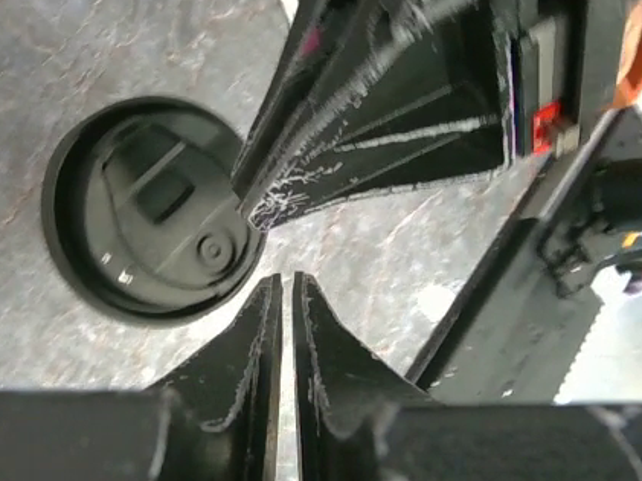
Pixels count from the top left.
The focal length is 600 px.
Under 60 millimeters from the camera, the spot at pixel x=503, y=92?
nope
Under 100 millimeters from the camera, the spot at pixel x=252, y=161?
nope
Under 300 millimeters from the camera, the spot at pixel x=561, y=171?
nope
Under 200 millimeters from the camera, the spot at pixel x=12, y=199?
nope
